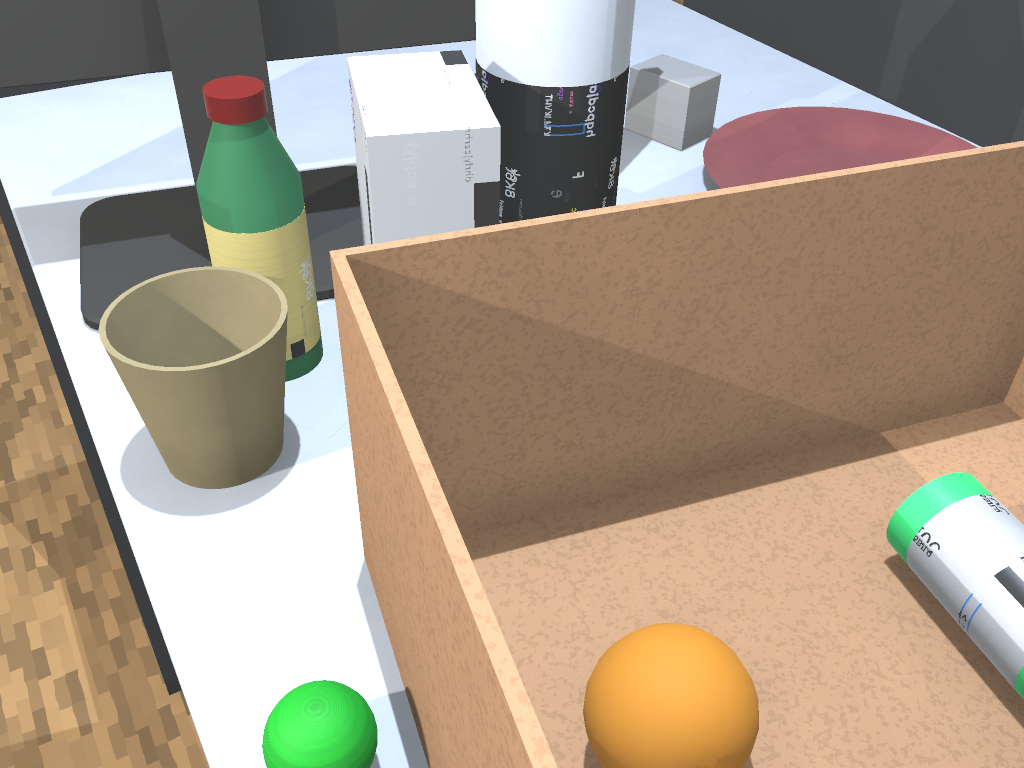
the point at 253,211 ↔ the cup at 213,401 distance ... 11 centimetres
camera depth of the point at 533,371 ... 42 centimetres
the ball at 320,728/the cup at 213,401 farther from lens ... The cup
distance the block at 672,101 to the point at 655,47 ... 24 centimetres
distance camera to the block at 672,101 ... 80 centimetres
